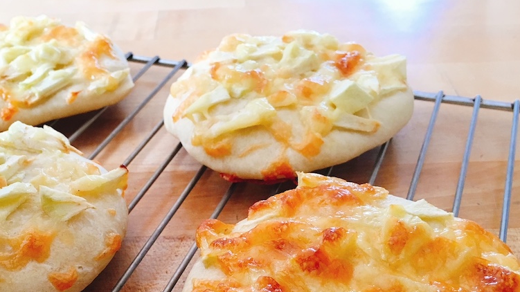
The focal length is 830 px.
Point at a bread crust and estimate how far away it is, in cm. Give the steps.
Position in the image: (293, 104)
Endpoints: (163, 116), (412, 95)
Apparent span = √((412 − 163)² + (116 − 95)²) = 250 px
Actual span ≈ 11.0 cm
Depth = focal length × actual span ÷ apparent span = 830 × 11.0 ÷ 250 = 36.5 cm
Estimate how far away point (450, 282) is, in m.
0.283
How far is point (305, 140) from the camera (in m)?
0.353
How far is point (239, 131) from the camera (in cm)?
36.2
